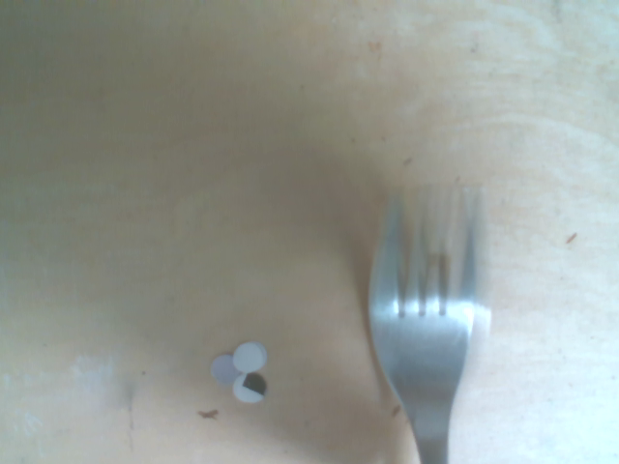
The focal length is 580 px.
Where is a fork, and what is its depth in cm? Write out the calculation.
Pixel: (422, 309)
Edges: (369, 317), (471, 329)
Size in the image = sqrt((471 - 369)^2 + (329 - 317)^2) = 103 px
True size ≈ 2.7 cm
Depth = focal length * true size / size in the image = 580 * 2.7 / 103 = 15.2 cm
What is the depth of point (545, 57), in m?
0.162
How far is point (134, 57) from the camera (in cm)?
15.8
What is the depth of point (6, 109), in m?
0.158
